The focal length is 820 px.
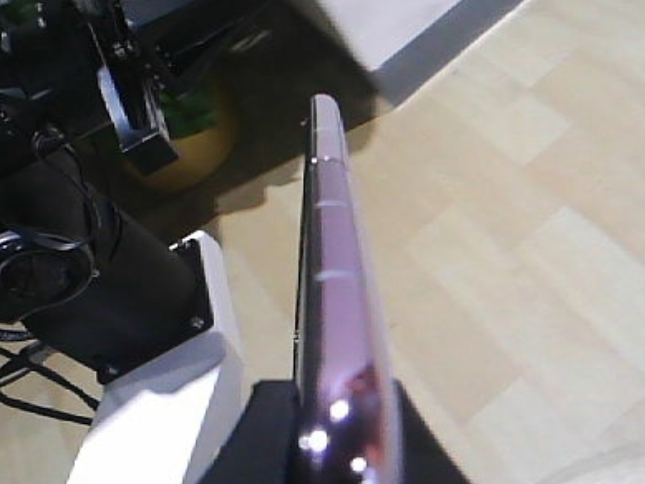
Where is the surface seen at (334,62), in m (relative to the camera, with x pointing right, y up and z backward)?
(0.028, 0.399, -1.816)

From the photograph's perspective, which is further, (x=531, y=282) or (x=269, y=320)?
(x=269, y=320)

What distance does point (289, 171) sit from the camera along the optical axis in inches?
66.85

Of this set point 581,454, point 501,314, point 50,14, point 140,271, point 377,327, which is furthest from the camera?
point 501,314

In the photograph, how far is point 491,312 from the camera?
1324 mm

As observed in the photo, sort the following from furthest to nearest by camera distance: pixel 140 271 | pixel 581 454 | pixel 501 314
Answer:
pixel 501 314 > pixel 581 454 > pixel 140 271

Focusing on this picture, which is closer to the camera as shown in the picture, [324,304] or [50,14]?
[324,304]

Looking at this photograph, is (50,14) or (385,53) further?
(385,53)

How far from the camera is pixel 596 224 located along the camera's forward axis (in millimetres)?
1327

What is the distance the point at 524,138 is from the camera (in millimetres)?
1479

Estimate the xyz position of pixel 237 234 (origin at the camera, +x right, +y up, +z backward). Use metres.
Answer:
(-0.169, 0.015, -1.670)

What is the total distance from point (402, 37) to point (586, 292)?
0.605m

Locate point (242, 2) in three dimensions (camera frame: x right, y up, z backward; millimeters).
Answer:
(-40, 121, -414)

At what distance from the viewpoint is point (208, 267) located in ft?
1.909

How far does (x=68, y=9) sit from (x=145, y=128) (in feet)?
0.223

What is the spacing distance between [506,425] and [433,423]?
112 millimetres

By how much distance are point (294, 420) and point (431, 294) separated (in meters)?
1.312

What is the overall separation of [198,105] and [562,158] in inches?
26.99

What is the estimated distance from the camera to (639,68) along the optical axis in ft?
4.757

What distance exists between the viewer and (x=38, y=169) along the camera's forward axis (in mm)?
435

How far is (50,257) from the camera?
42.4 cm

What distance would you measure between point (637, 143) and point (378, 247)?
1.523ft

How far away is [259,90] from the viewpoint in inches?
74.19
